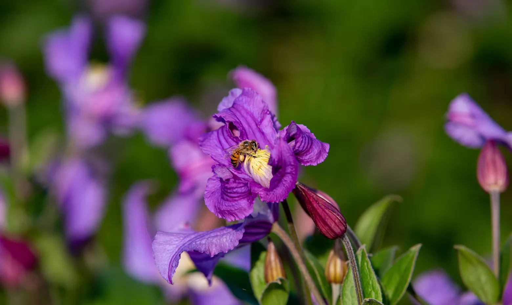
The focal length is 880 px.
What's the camera's distance to the pale lavender petal at (138, 236) in m? Digits only.

0.468

What's the range from the camera to the clematis blossom at (94, 81) in m? Digits only.

0.503

How wide should I open the fingers to get around the green stem at (496, 231) in m? Digits only.

0.003

